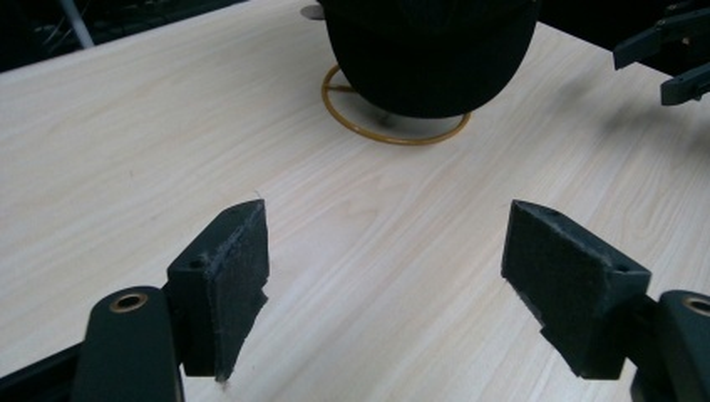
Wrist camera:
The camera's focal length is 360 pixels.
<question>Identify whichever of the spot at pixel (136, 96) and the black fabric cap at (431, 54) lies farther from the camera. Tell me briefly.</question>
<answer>It's the spot at pixel (136, 96).</answer>
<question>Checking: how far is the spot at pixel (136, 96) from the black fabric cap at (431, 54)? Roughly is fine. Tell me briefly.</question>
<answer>Straight line: 28 centimetres.</answer>
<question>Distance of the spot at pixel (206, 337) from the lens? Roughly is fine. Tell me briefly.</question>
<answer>The camera is 7 centimetres from the spot at pixel (206, 337).</answer>
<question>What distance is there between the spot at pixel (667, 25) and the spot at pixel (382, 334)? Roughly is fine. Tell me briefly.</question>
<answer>Approximately 39 centimetres.</answer>
